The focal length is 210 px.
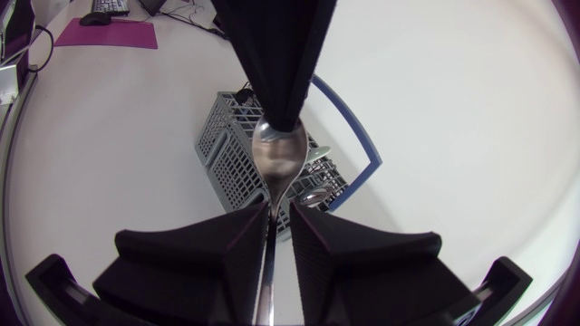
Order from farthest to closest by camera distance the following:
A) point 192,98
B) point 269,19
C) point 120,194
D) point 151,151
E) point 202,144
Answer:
point 192,98
point 202,144
point 151,151
point 120,194
point 269,19

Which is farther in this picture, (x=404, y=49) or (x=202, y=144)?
(x=404, y=49)

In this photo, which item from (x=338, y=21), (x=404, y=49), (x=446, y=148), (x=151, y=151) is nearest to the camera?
(x=151, y=151)

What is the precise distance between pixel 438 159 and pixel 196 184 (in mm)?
672

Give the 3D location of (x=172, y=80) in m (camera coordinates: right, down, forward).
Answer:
(-0.264, -0.176, 0.428)

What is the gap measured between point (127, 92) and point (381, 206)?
2.586 ft

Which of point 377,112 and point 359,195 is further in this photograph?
point 377,112

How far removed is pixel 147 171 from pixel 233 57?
0.625 metres

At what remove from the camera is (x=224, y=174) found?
0.959 ft

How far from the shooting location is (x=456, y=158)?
0.479 m

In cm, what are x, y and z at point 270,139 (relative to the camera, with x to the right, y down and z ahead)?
(-0.5, -0.6, 9.7)

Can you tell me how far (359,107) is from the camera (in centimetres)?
68.5

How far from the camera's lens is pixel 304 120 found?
0.712 meters

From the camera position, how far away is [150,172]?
0.261 meters

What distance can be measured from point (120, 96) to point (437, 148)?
84.2 cm

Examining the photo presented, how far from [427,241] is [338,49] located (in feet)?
2.647

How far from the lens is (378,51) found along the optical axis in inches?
23.95

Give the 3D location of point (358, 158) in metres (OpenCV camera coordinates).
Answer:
(0.276, 0.019, 0.707)

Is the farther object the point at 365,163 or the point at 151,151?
the point at 365,163

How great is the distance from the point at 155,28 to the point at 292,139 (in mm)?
785

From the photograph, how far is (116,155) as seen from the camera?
9.27 inches

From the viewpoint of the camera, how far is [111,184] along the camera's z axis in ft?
0.682

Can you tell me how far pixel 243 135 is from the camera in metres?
0.254
